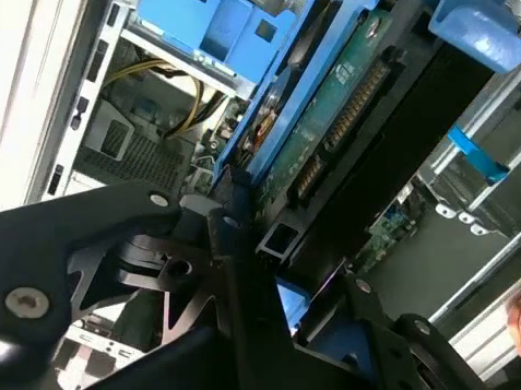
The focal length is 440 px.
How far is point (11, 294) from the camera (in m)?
0.067
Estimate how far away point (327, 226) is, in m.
0.111
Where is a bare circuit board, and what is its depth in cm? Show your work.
Position in the image: (352, 65)
Edge pixels: (261, 210), (386, 12)
Size in the image = √((386 - 261)² + (210 - 12)²) = 234 px
True size ≈ 5.8 cm
Distance = focal length · true size / size in the image = 440 · 5.8 / 234 = 10.9 cm
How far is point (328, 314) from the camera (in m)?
0.121
